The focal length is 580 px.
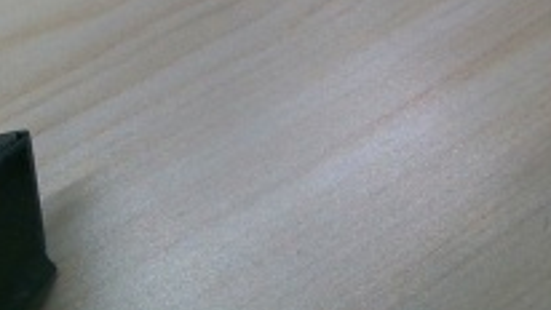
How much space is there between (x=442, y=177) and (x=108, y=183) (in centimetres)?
5.8

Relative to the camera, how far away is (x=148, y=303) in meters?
0.092

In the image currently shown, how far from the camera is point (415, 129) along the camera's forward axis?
0.106m

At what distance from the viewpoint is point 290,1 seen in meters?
0.116

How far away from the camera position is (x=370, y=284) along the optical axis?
0.311ft

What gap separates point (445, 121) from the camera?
10.6 centimetres

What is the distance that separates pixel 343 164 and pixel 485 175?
2.5 centimetres

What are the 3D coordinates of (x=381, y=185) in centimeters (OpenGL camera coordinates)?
(1.8, -0.5, -10.1)

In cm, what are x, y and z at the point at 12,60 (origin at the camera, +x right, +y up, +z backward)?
(-5.1, 1.8, -10.9)

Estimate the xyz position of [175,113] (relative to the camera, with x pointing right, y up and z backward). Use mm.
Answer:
(-18, 8, -106)

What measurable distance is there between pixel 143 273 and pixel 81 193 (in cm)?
1.8

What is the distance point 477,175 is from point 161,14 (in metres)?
0.067

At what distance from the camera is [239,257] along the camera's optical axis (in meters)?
0.096

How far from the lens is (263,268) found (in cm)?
9.5

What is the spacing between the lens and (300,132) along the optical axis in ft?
0.343

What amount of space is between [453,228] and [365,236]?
1.5 centimetres

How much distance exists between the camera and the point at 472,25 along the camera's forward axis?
0.377 ft

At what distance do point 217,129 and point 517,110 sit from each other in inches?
2.18
